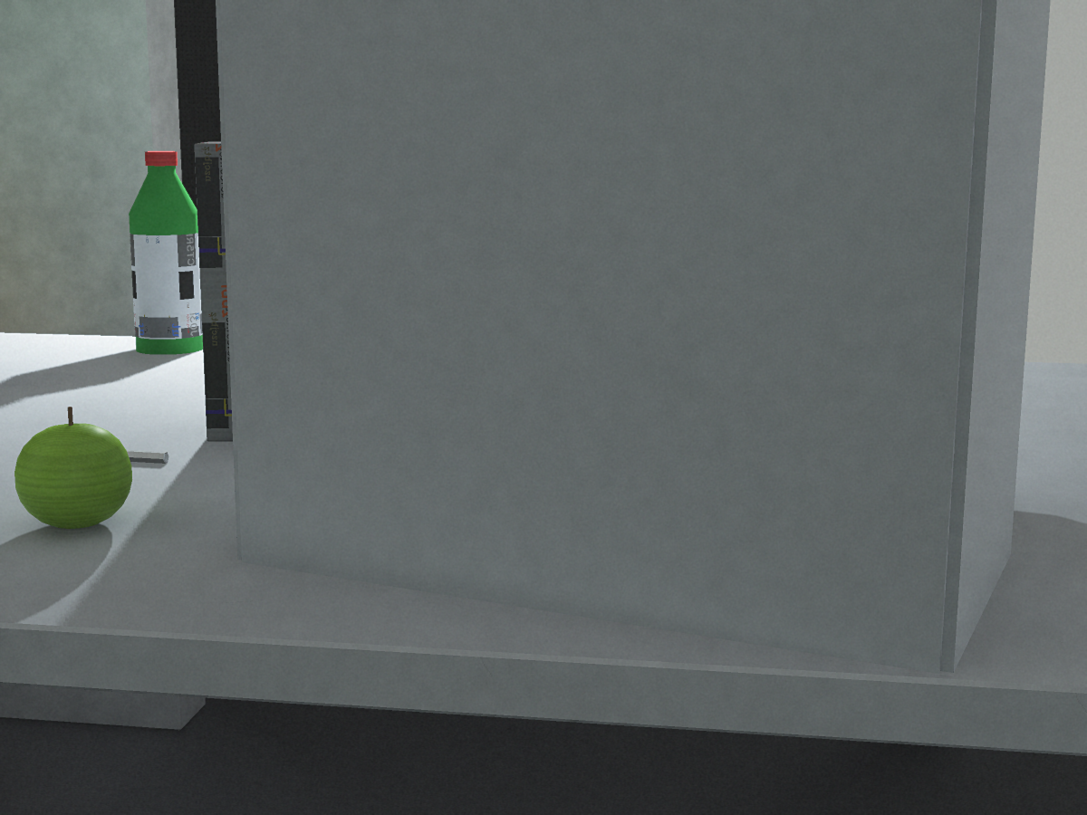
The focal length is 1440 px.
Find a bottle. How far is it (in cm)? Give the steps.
Position in the image: (165, 262)
Edge pixels: (160, 151), (169, 354)
Size in pixels = √((169 − 160)² + (354 − 151)²) = 203 px
Real size ≈ 19.2 cm
Depth = focal length × real size ÷ size in pixels = 1440 × 19.2 ÷ 203 = 136.2 cm
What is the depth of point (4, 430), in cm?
105.0
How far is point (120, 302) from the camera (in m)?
2.465
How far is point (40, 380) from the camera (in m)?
1.246
